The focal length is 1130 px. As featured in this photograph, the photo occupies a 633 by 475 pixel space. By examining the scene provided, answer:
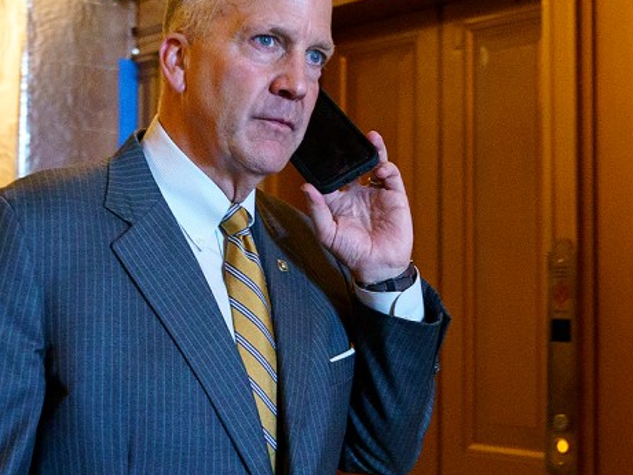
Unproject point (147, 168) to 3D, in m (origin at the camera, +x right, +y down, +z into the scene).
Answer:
(-0.26, -0.11, 1.75)

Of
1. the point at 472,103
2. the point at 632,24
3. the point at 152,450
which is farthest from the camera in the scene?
the point at 472,103

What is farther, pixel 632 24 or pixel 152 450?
pixel 632 24

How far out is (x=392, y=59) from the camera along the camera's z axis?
343 cm

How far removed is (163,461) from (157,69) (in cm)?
257

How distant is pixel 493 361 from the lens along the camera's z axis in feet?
10.3

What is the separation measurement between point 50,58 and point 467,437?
1.84m

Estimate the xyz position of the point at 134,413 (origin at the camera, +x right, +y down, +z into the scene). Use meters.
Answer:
(-0.25, 0.24, 1.54)

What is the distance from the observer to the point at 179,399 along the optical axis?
1.57 m

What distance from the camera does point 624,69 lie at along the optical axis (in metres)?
2.74

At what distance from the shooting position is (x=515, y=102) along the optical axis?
3103 mm

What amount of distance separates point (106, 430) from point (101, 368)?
8 cm

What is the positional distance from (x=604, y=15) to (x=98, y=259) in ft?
5.39

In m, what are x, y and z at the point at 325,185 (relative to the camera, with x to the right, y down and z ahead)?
(0.01, -0.09, 1.91)

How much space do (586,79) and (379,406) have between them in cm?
129

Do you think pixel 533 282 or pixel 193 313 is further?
pixel 533 282

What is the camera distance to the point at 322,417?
171cm

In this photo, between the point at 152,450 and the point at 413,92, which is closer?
the point at 152,450

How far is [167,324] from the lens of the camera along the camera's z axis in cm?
160

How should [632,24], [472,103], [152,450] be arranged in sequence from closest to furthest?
[152,450] < [632,24] < [472,103]

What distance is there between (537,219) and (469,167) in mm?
274

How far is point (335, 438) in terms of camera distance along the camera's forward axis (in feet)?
5.81

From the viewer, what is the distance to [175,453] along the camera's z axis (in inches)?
60.8
